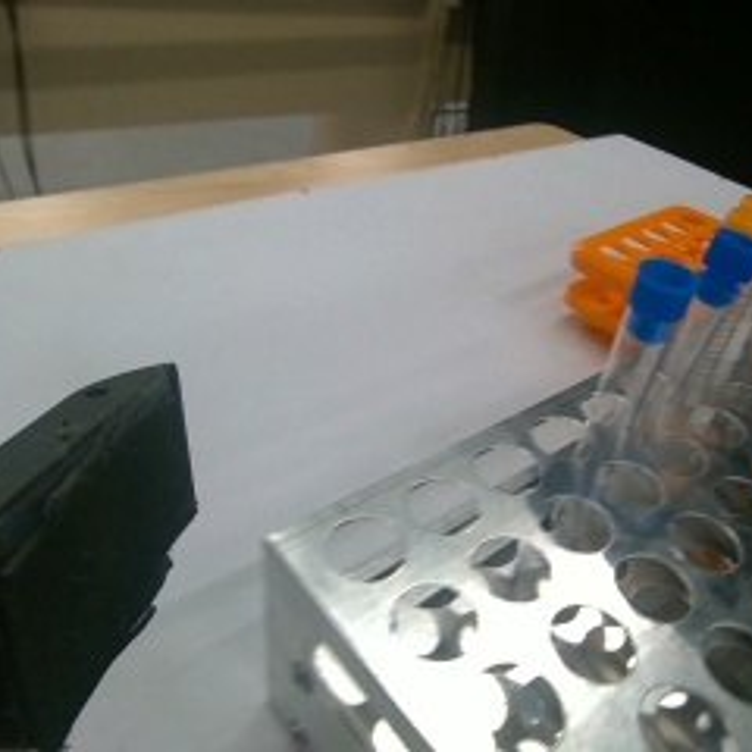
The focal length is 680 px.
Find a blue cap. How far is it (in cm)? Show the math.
Position in the image: (665, 286)
Edge pixels: (637, 339), (674, 263)
Apparent size = √((674 - 637)² + (339 - 263)²) = 85 px
True size ≈ 2.2 cm
Distance from the camera = focal length × true size / apparent size = 680 × 2.2 / 85 = 17.6 cm
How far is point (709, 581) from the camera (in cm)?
16.2
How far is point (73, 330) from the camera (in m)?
0.32
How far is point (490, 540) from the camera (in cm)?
16.3
